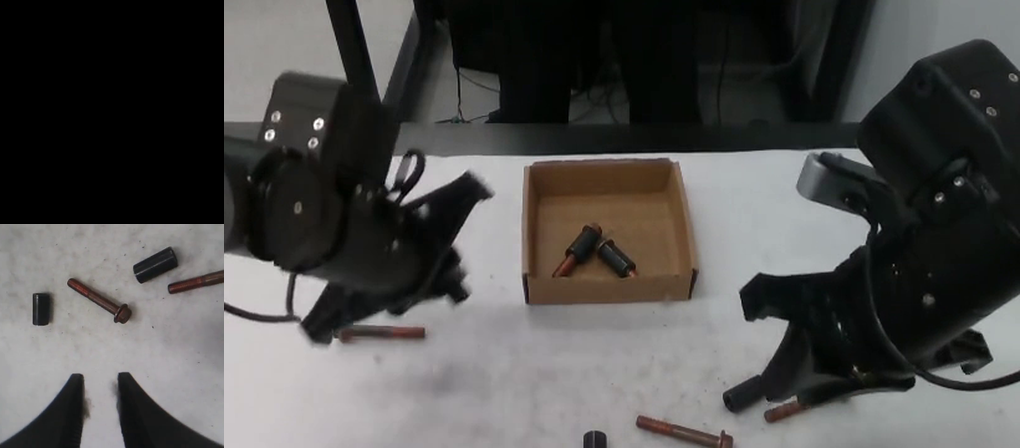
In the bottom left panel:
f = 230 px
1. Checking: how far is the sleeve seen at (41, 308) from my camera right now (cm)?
Roughly 24.6 cm.
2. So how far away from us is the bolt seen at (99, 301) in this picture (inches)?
That's 8.8 in.
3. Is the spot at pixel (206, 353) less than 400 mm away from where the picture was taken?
yes
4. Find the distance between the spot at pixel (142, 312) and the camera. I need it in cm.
It's about 22.0 cm away.
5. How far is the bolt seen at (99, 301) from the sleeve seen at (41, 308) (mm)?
Approximately 69 mm.
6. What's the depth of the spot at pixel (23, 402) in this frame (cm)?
Roughly 31.2 cm from the viewpoint.
